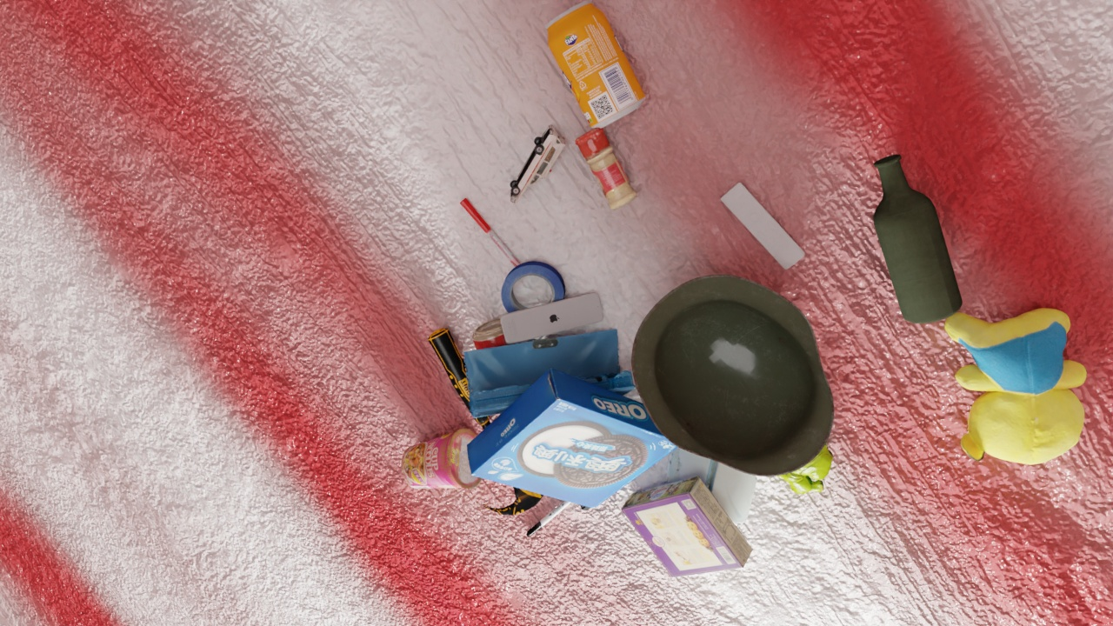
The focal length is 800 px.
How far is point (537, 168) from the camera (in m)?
1.073
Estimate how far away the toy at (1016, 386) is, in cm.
100.5
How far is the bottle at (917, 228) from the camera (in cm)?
98.0
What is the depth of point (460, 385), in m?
1.229
